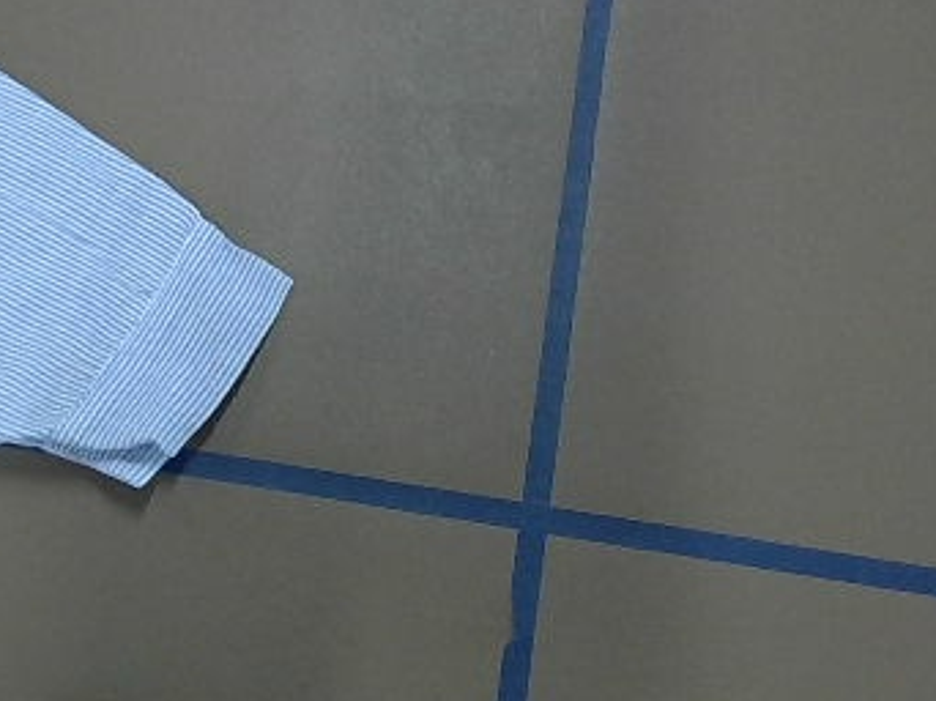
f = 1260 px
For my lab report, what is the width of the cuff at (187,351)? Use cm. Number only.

4.4

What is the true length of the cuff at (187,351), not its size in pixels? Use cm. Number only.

10.2

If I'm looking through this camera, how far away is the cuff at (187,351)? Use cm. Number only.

47.5

